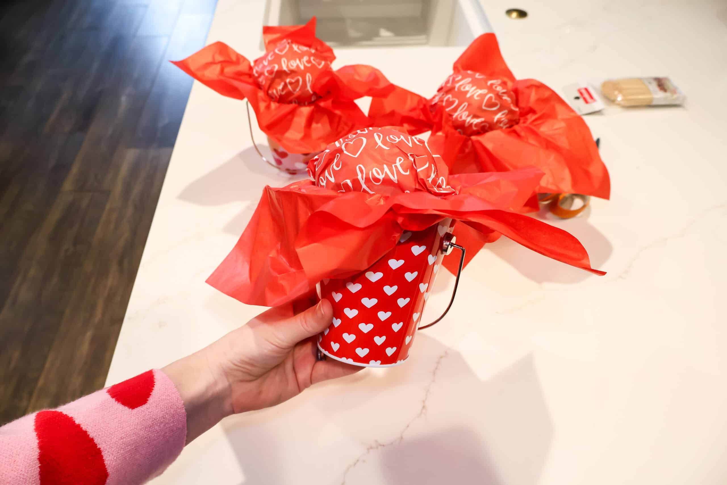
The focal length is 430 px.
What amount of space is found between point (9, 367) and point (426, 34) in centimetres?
141

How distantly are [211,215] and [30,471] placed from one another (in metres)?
0.38

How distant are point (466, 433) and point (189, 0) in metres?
2.37

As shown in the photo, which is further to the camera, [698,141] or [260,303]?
[698,141]

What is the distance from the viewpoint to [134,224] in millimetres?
1310

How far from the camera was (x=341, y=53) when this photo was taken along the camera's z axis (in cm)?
91

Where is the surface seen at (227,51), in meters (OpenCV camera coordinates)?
(-0.19, -0.27, 0.60)

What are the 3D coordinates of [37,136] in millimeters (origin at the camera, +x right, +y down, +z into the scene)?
(-1176, -381, 1535)

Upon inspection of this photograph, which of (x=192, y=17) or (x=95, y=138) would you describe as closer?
(x=95, y=138)

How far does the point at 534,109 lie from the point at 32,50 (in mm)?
2209

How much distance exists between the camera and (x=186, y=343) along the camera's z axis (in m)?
0.52

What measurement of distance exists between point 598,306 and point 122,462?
22.0 inches

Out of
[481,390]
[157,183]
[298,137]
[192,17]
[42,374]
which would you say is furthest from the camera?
[192,17]

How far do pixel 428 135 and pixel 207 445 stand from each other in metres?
0.59

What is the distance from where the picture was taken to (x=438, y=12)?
3.77 ft

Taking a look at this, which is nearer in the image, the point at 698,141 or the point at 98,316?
the point at 698,141

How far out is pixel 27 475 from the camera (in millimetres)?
335

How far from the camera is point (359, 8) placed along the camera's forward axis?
1.24 m

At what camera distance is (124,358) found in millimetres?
499

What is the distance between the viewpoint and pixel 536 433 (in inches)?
17.9

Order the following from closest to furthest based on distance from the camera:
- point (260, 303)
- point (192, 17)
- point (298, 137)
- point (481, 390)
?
point (260, 303) < point (481, 390) < point (298, 137) < point (192, 17)

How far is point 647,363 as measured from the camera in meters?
0.50

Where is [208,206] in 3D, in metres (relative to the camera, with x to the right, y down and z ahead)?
(-0.24, -0.05, 0.65)
